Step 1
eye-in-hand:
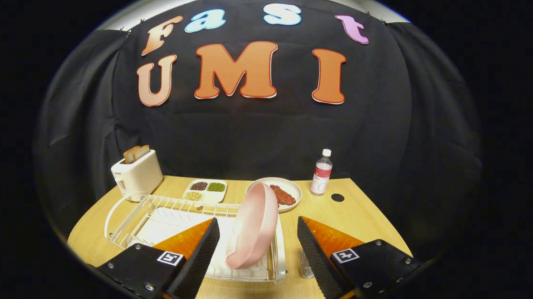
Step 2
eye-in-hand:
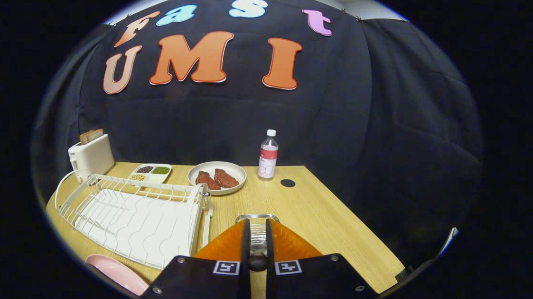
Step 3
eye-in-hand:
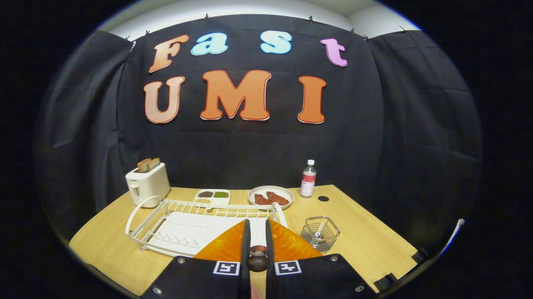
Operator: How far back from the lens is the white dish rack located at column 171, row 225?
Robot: ~14.6 inches
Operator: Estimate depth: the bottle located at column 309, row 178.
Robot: ~24.6 inches
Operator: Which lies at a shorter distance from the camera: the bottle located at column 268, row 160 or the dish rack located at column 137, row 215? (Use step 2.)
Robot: The dish rack
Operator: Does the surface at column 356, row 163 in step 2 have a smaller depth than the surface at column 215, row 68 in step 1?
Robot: No
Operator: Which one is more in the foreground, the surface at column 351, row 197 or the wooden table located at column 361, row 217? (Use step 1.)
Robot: The wooden table located at column 361, row 217
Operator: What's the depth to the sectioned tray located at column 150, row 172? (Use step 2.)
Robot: ~16.9 inches
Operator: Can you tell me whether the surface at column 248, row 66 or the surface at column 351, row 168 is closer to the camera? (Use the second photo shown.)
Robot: The surface at column 248, row 66
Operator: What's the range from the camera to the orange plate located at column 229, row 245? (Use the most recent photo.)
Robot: ~3.2 inches
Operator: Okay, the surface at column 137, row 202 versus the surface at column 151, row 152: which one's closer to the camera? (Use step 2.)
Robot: The surface at column 137, row 202
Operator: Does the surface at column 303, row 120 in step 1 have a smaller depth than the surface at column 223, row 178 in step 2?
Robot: No
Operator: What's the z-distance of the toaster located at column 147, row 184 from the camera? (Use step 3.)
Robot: ~16.6 inches
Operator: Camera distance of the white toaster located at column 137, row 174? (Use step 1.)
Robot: ~14.8 inches
